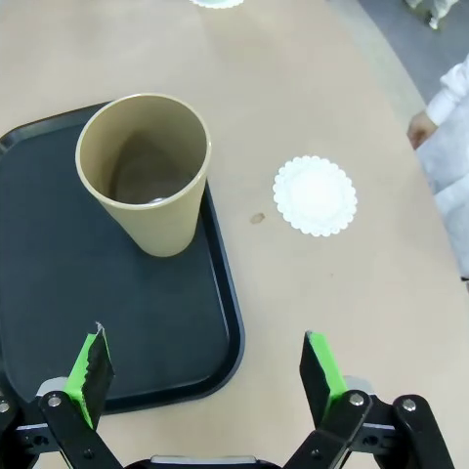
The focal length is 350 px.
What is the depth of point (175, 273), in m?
0.348
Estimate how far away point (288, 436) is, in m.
0.311
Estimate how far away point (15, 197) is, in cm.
37.1
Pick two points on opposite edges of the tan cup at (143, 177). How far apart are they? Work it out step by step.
Real size ≈ 8.2 cm
Opposite edges: (108, 211), (203, 123)
Apparent size = √((203 − 108)² + (211 − 123)²) = 129 px
